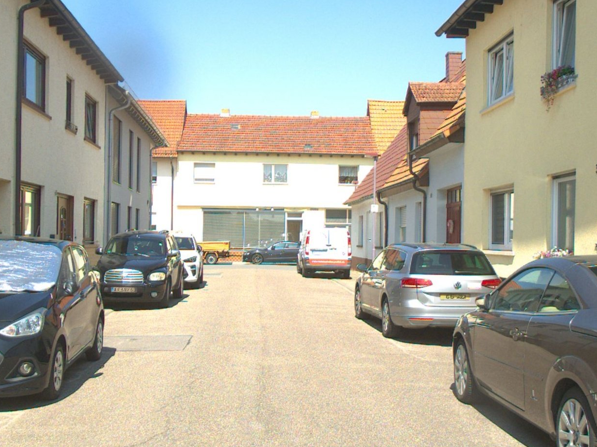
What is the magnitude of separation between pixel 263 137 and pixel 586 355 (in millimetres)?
46059

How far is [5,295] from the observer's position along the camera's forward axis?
7.40 m

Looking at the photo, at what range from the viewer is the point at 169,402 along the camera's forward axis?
7.39m

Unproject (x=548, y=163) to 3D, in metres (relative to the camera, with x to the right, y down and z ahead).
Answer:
(4.25, -0.98, 13.51)

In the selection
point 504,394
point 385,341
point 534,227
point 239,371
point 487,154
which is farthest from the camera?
point 487,154

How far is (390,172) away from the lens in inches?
1198

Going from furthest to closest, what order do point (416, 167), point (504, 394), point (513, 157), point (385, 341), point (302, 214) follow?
point (302, 214), point (416, 167), point (513, 157), point (385, 341), point (504, 394)

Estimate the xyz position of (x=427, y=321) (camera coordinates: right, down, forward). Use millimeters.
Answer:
(1931, 1403, 11773)

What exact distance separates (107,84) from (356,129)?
2899 centimetres

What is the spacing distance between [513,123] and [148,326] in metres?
7.79

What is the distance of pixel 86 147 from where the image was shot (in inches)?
875

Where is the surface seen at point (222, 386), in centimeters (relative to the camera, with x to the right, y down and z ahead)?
(-78, 160, 803)

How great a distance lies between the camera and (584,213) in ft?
39.5

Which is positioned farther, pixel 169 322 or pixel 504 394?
pixel 169 322

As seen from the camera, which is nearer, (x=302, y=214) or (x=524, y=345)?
(x=524, y=345)

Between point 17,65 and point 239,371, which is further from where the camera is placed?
point 17,65

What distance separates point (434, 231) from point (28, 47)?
11459 millimetres

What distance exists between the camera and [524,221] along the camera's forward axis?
48.0 feet

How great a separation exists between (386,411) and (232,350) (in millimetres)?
4053

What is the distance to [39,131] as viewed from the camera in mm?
17257

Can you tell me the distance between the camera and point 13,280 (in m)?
7.72

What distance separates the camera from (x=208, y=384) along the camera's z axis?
8209 millimetres

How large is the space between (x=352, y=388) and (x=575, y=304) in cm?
315
